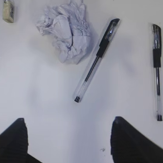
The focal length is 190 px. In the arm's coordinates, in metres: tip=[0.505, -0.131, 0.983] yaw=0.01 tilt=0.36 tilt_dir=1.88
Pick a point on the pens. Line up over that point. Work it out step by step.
Pens: at (97, 61)
Spot straight below the gripper: (78, 88)
Error right in the picture ≈ 0.030 m
Error up in the picture ≈ 0.046 m
Picture right, in the arm's axes = (cos(yaw), sin(yaw)) = (cos(0.01), sin(0.01)) = (1.000, 0.010)
Picture up, in the arm's axes = (-sin(yaw), cos(yaw)) = (-0.010, 1.000)
Move = error right * picture right + error up * picture up = 0.030 * (1.000, 0.010) + 0.046 * (-0.010, 1.000) = (0.030, 0.046) m
Goal = tip + move = (0.505, -0.131) + (0.030, 0.046) = (0.535, -0.085) m
Length of the move = sqrt(0.030^2 + 0.046^2) = 0.055 m
Lined up already (within 0.02 m)? 0.055 >= 0.02, so no
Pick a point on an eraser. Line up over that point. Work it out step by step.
Eraser: at (8, 11)
Spot straight below the gripper: (78, 88)
Error right in the picture ≈ -0.117 m
Error up in the picture ≈ 0.128 m
Picture right, in the arm's axes = (cos(yaw), sin(yaw)) = (cos(0.01), sin(0.01)) = (1.000, 0.010)
Picture up, in the arm's axes = (-sin(yaw), cos(yaw)) = (-0.010, 1.000)
Move = error right * picture right + error up * picture up = -0.117 * (1.000, 0.010) + 0.128 * (-0.010, 1.000) = (-0.118, 0.127) m
Goal = tip + move = (0.505, -0.131) + (-0.118, 0.127) = (0.387, -0.004) m
Length of the move = sqrt((-0.118)^2 + 0.127^2) = 0.173 m
Lined up already (within 0.02 m)? 0.173 >= 0.02, so no
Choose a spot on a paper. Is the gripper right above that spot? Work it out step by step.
Paper: at (66, 30)
Spot straight below the gripper: (78, 88)
Error right in the picture ≈ -0.016 m
Error up in the picture ≈ 0.090 m
Picture right, in the arm's axes = (cos(yaw), sin(yaw)) = (cos(0.01), sin(0.01)) = (1.000, 0.010)
Picture up, in the arm's axes = (-sin(yaw), cos(yaw)) = (-0.010, 1.000)
Move = error right * picture right + error up * picture up = -0.016 * (1.000, 0.010) + 0.090 * (-0.010, 1.000) = (-0.017, 0.090) m
Goal = tip + move = (0.505, -0.131) + (-0.017, 0.090) = (0.488, -0.041) m
Length of the move = sqrt((-0.017)^2 + 0.090^2) = 0.092 m
Lined up (within 0.02 m)? 0.092 >= 0.02, so no
